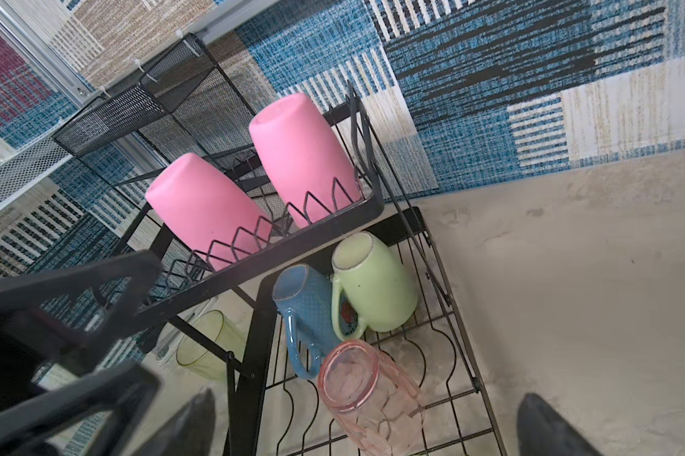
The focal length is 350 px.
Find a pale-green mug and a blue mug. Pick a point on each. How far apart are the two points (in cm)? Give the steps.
Pale-green mug: at (373, 280), depth ≈ 39.9 cm
Blue mug: at (301, 291), depth ≈ 41.0 cm
Offset across the image ≈ 8.6 cm
Depth offset = 41.0 - 39.9 = 1.1 cm
Straight-line distance = sqrt(offset across the image^2 + depth offset^2) = sqrt(8.6^2 + 1.1^2) = 8.7 cm
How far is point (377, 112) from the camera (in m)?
0.58
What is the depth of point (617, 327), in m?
0.35
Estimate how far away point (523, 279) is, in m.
0.43
